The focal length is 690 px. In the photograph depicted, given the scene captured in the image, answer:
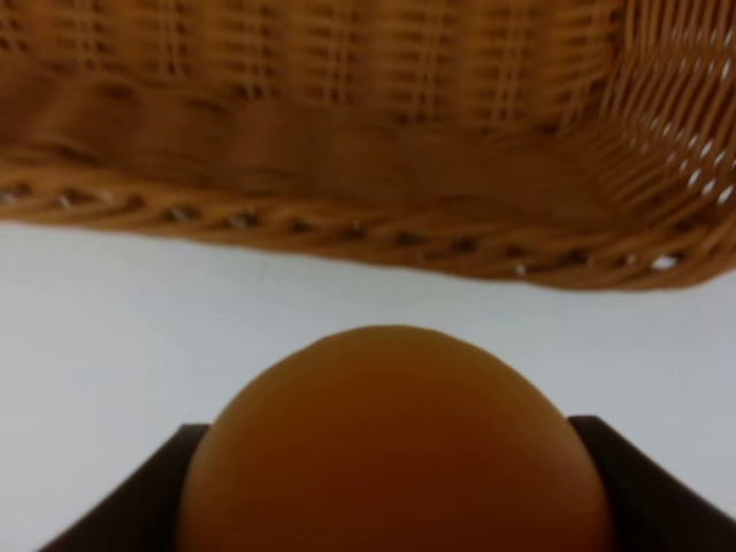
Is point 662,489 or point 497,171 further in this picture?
point 497,171

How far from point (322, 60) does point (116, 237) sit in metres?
0.090

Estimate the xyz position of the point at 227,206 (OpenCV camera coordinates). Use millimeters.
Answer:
(-33, -18, 166)

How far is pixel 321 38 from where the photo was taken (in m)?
0.204

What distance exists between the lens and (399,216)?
16.9cm

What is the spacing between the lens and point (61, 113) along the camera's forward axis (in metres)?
0.184

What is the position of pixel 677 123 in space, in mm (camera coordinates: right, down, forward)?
(84, -42, 188)

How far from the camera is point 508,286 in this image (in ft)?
0.783

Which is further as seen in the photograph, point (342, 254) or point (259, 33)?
point (259, 33)

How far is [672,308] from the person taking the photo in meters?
0.241

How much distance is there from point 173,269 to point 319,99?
0.076m

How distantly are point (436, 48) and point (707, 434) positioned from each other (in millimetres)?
166

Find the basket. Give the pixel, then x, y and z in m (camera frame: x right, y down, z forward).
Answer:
(344, 219), at (-0.005, -0.015, 0.168)

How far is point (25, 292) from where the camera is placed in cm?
23.6

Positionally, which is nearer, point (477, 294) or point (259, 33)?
point (259, 33)

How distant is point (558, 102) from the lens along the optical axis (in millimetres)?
213

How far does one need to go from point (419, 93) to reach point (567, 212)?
0.197 feet

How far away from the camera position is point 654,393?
0.248 metres

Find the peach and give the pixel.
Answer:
[391,449]
